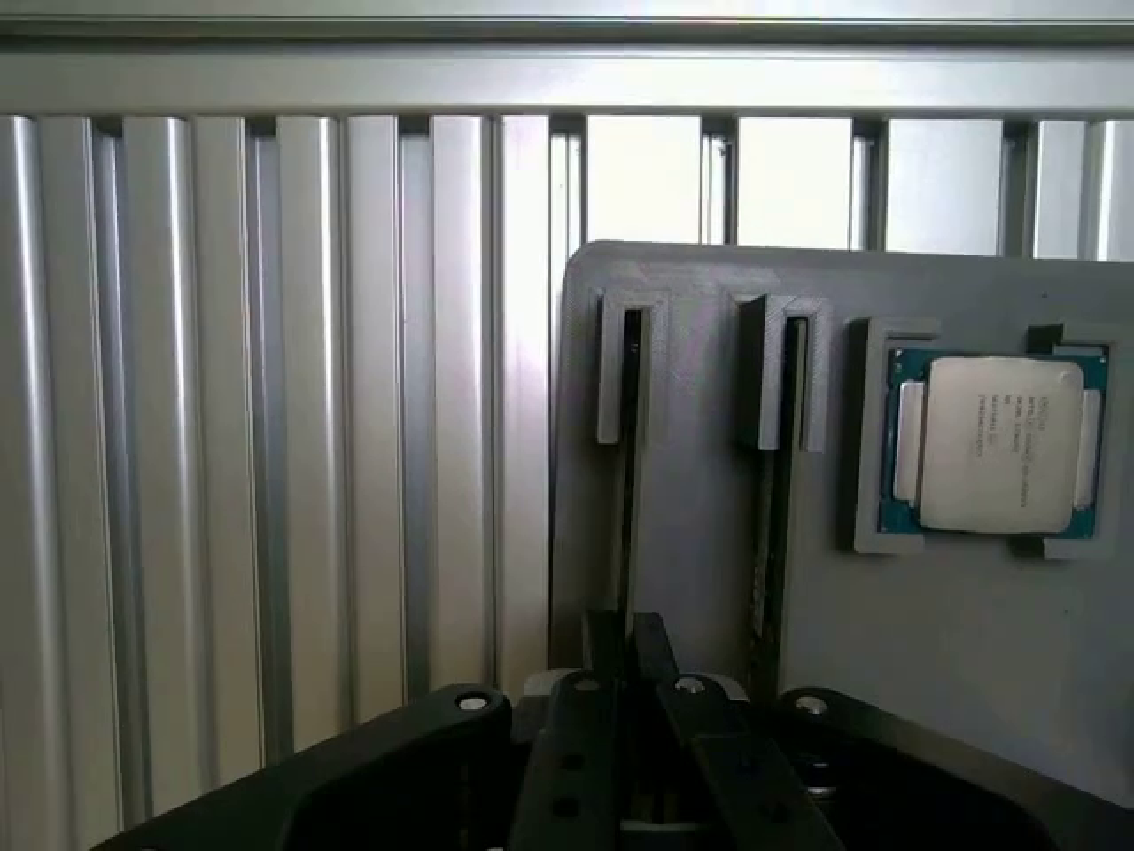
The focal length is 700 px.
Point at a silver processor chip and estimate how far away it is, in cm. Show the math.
Location: (1001, 415)
Edge pixels: (994, 531), (1007, 358)
Size in the image = √((1007 - 994)² + (531 - 358)²) = 173 px
Actual size ≈ 4.1 cm
Depth = focal length × actual size / size in the image = 700 × 4.1 / 173 = 16.6 cm
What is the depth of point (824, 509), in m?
0.18
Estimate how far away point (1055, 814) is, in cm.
7.4
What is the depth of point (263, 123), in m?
0.18
